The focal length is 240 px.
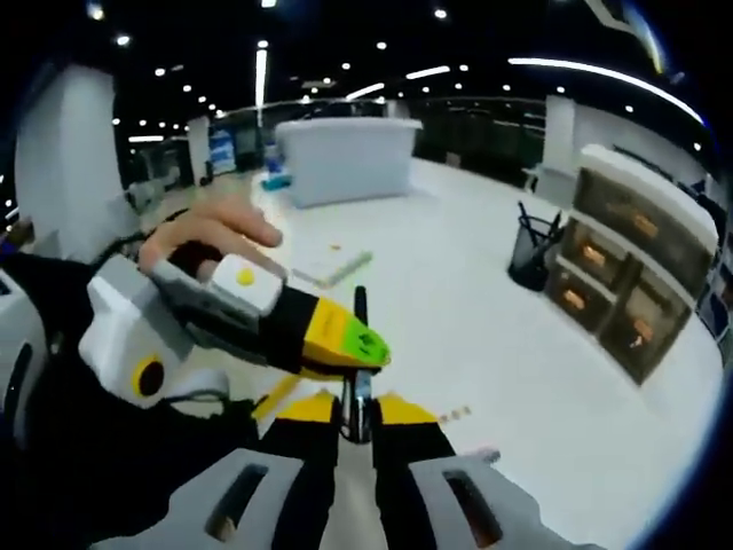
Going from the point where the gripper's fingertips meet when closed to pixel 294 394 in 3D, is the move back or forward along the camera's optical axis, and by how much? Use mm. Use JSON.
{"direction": "forward", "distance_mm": 73}

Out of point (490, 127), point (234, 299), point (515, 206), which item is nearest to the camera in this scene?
point (234, 299)

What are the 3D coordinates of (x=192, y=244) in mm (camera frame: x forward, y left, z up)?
(109, 91, 21)

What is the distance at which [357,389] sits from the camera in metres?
0.116

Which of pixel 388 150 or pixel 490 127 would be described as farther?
pixel 490 127

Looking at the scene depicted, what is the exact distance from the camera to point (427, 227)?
0.512 meters

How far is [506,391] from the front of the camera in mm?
187

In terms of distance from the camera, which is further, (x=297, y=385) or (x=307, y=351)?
(x=297, y=385)

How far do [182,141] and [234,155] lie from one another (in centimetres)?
169.2

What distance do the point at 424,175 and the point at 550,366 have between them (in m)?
1.065

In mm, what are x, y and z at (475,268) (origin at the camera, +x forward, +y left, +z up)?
(367, -190, 25)

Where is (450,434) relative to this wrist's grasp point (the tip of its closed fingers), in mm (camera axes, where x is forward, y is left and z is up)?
(25, -59, -61)

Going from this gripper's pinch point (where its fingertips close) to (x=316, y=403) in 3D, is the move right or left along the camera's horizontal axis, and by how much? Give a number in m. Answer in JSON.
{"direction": "left", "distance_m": 0.030}

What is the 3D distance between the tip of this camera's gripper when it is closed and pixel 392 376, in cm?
9.7

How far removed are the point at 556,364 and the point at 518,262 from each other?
7.12 inches

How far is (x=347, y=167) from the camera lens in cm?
60.1

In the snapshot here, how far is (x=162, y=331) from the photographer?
0.097m

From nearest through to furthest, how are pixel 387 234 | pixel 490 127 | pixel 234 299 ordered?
pixel 234 299 < pixel 387 234 < pixel 490 127

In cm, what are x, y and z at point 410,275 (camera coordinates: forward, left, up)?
(35.6, -7.5, 1.2)

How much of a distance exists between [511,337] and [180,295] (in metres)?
0.310

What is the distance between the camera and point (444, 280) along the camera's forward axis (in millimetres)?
343

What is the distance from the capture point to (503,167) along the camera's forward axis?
397.6 cm

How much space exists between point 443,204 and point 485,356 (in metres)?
0.550

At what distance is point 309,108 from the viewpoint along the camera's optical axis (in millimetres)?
4815

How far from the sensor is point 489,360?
0.221 m

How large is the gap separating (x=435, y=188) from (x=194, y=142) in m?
6.846
